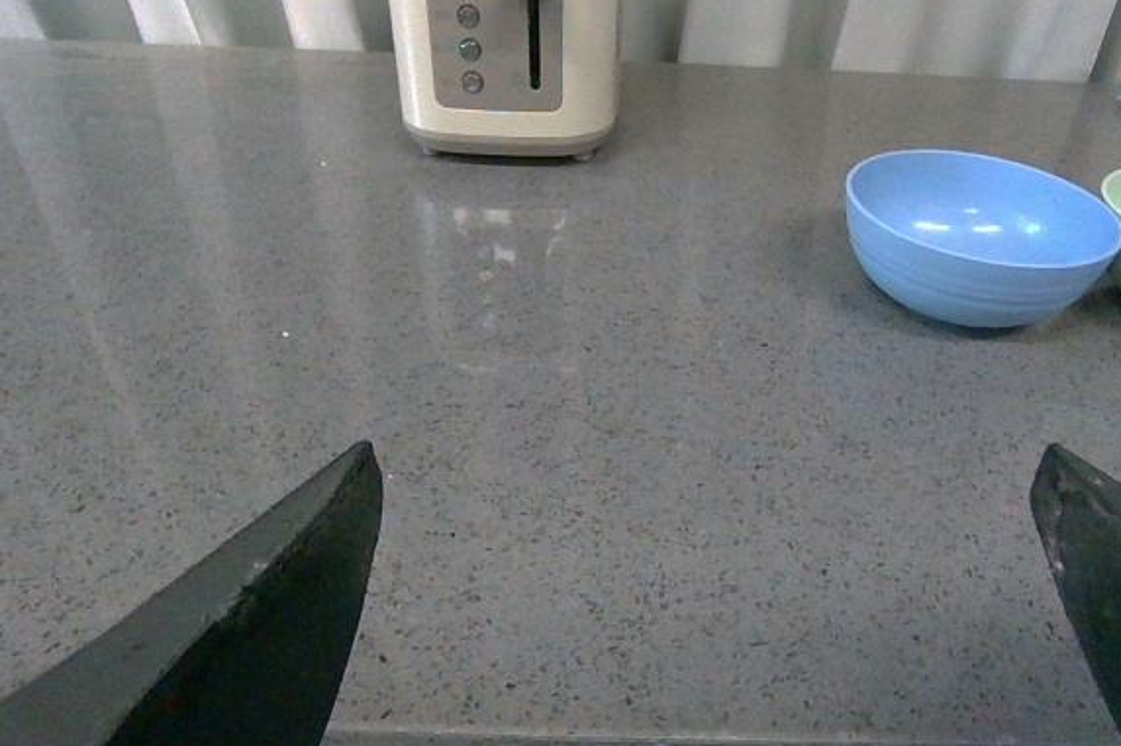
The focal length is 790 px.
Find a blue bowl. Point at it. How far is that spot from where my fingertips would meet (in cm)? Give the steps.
Where the fingertips would meet: at (695, 471), depth ~ 10.2 cm
Blue bowl: at (982, 241), depth ~ 44.0 cm
Ahead = object depth - fingertip depth = 44.0 - 10.2 = 33.8 cm
Right of the fingertips ~ 19.2 cm
Down from the fingertips ~ -5.8 cm
Distance = sqrt(ahead**2 + right**2 + down**2) = sqrt(33.8**2 + 19.2**2 + (-5.8)**2) = 39.3 cm
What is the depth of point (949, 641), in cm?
24.6
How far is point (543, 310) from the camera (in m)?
0.397
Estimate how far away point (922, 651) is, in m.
0.243
